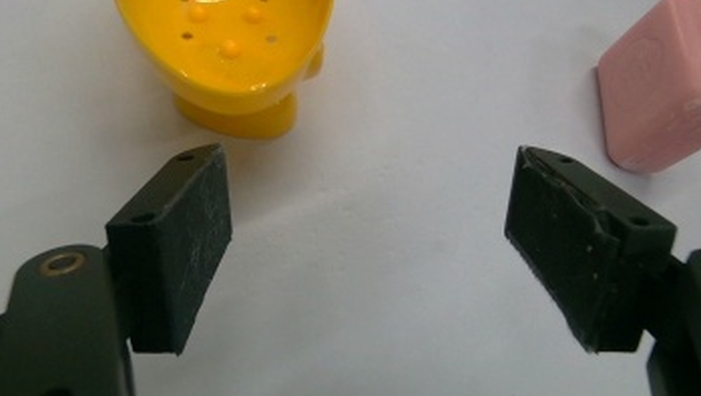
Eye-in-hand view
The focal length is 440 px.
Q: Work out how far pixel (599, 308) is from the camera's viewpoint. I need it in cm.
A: 7.9
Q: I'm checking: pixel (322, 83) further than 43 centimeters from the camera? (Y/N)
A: N
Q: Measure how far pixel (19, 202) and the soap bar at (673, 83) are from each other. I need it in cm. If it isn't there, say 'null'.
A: 26.2
